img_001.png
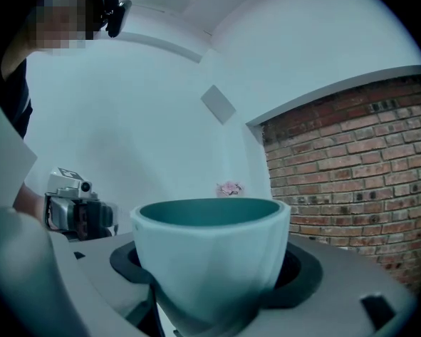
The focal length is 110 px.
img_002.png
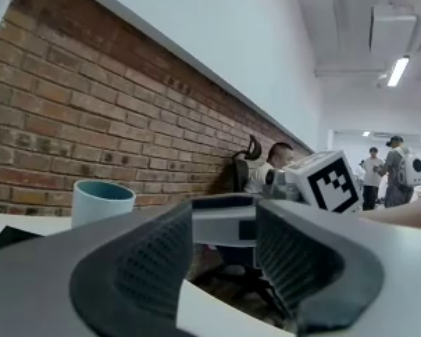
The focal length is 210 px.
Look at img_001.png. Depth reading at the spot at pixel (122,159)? The spot at pixel (122,159) lies at roughly 372 millimeters from the camera.
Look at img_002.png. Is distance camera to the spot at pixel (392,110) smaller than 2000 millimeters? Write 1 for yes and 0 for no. 0
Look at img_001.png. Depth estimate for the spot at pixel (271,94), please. The spot at pixel (271,94) appears at a camera distance of 464 millimeters.
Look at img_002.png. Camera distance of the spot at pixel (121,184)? The estimated depth of the spot at pixel (121,184) from the camera is 856 millimeters.
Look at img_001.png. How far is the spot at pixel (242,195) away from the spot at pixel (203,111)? Measured in 3D, the distance from the spot at pixel (242,195) to the spot at pixel (203,111) is 550 millimeters.
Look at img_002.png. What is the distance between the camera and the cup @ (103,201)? The image puts the cup @ (103,201) at a depth of 227 millimeters.
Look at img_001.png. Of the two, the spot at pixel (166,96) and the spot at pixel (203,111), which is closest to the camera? Of the spot at pixel (166,96) and the spot at pixel (203,111), the lower depth value goes to the spot at pixel (166,96).
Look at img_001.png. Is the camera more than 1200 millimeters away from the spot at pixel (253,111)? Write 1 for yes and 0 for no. 0
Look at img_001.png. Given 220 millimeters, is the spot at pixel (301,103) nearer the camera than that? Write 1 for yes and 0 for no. 0
